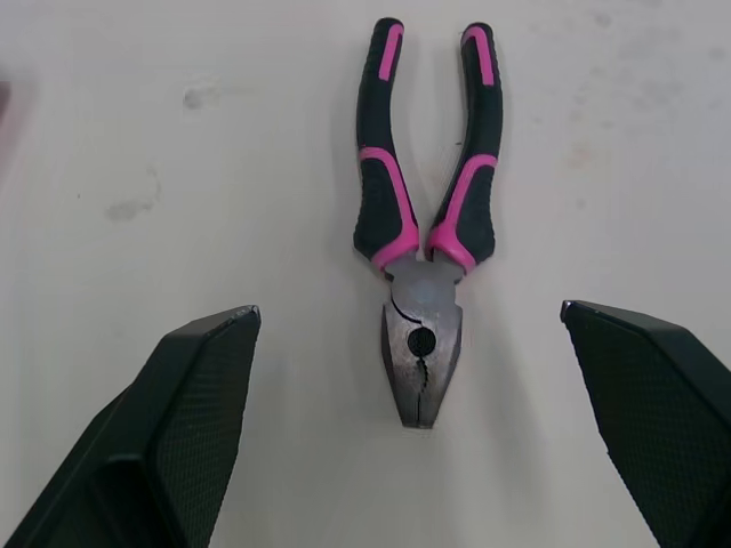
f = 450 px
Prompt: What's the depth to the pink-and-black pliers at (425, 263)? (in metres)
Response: 0.162 m

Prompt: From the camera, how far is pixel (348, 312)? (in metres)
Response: 0.174 m

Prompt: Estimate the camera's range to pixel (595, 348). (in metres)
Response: 0.089 m

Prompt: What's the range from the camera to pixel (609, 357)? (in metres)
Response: 0.083 m

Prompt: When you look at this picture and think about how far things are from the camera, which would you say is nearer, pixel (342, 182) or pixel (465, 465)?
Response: Pixel (465, 465)

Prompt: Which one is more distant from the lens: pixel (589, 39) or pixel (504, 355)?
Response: Pixel (589, 39)

